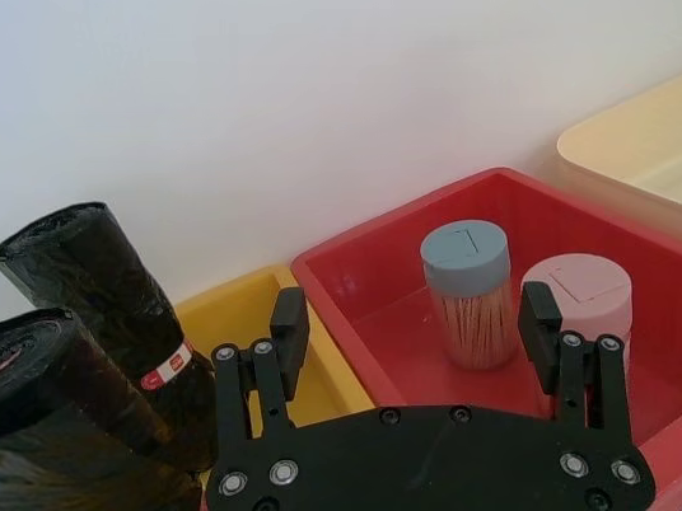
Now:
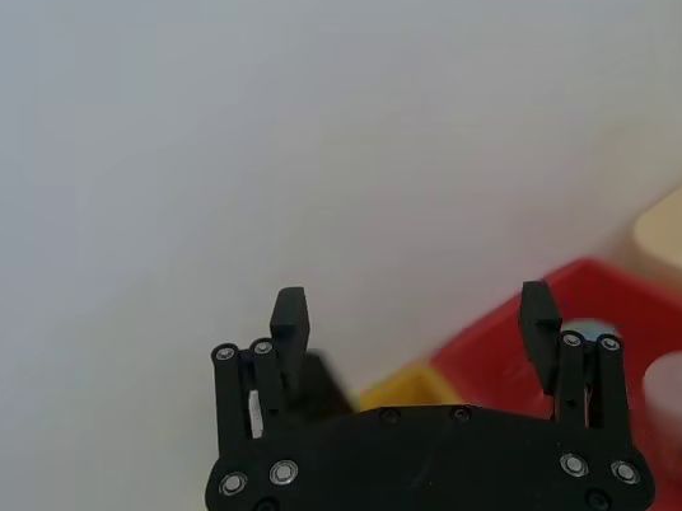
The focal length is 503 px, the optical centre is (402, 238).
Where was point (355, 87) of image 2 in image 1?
out of view
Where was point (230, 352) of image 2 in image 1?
on the gripper
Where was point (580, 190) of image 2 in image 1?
[500, 85]
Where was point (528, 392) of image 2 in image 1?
[410, 312]
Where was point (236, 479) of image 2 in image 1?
on the gripper
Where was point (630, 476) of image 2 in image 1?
on the gripper
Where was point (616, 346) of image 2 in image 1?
on the gripper
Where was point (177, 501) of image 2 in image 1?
out of view
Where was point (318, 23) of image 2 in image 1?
out of view
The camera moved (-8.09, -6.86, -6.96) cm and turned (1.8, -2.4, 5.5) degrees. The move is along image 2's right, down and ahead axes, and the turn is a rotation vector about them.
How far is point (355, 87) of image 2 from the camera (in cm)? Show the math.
In image 1: out of view, so can't triangulate
Depth by eye ≈ 34.0 cm
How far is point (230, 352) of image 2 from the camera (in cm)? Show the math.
In image 1: it moves with the camera, so can't triangulate
Depth by eye ≈ 15.1 cm
